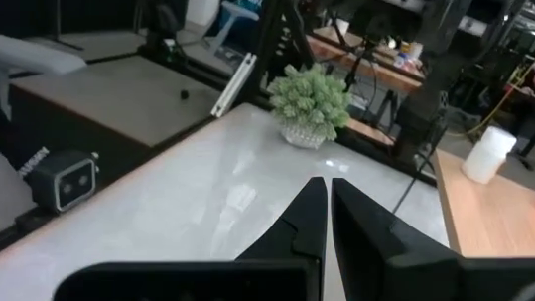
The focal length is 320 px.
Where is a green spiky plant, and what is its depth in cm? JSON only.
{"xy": [309, 100], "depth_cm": 53.9}
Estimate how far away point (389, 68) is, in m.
1.73
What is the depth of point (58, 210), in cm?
31.1
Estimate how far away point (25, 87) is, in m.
2.07
